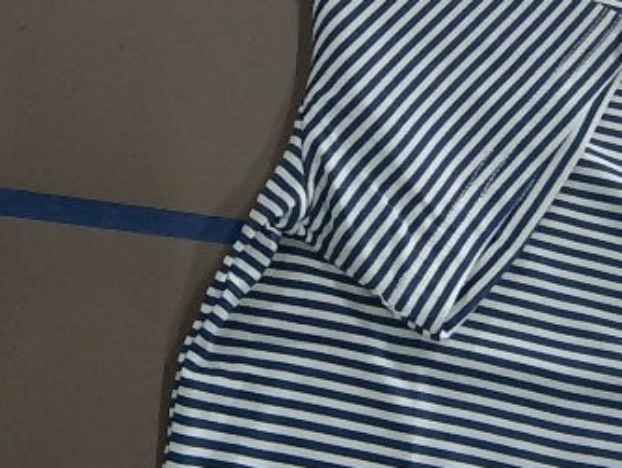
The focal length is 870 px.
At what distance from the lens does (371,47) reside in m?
0.34

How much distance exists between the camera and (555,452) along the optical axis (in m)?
0.33

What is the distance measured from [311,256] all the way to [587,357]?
11.4cm

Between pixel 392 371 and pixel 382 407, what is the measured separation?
1.3 cm

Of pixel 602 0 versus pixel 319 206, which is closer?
pixel 319 206

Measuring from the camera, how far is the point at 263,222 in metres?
0.32

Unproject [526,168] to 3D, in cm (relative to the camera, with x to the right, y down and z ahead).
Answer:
(8.6, -2.6, 34.4)

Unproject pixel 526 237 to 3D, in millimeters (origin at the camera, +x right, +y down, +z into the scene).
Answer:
(84, 1, 338)

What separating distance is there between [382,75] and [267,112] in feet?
0.16

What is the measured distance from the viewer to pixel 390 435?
1.053ft

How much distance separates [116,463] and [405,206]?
13.9cm

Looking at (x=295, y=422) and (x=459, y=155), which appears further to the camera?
(x=459, y=155)

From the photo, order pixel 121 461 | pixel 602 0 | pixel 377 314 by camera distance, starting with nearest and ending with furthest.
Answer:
pixel 121 461 < pixel 377 314 < pixel 602 0

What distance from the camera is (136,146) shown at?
0.33 meters

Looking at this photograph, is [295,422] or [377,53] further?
[377,53]

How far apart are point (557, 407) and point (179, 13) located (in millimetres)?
211

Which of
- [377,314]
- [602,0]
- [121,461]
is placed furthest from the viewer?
[602,0]

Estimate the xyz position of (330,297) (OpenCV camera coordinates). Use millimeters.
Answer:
(7, 23, 326)

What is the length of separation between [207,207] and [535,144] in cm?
13.4

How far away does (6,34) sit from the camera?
0.33 m

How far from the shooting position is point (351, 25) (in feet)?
1.14

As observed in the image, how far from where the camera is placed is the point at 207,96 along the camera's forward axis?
13.21 inches

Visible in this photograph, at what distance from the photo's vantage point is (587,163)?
1.142 feet
